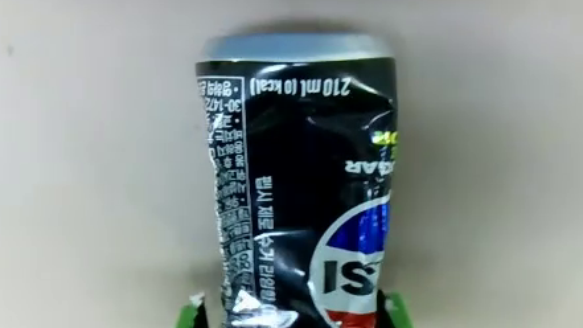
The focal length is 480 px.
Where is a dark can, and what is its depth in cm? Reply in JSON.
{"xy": [302, 105], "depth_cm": 10.5}
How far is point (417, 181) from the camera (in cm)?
15.2
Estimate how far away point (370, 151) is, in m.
0.107
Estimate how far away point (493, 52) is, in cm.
13.5
